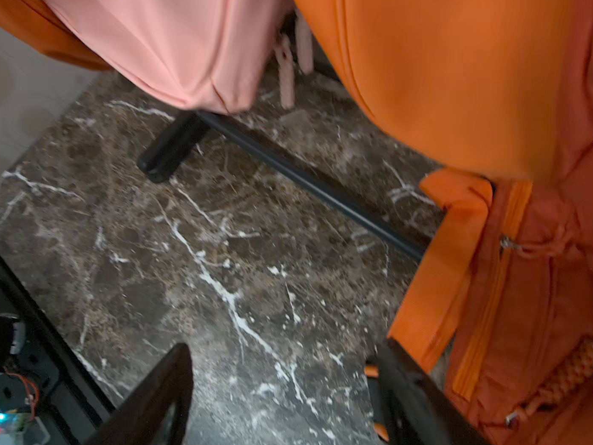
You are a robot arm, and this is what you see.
**gripper pushed 7.5 in where it points... still short of the orange strap at (x=426, y=320)? Yes or no?**
no

**is the pink bag at (x=180, y=8) more right than the gripper fingers
Yes or no?**
no

**What lateral offset do the fingertips have to make up to be aligned with the orange strap at (x=426, y=320), in inches? No need to be exact.**
5 in to the right.

**Along the gripper frame's vertical axis, how far is the pink bag at (x=180, y=8) from where the gripper points, in inches? No need to be exact.**
Should be 4 in up.

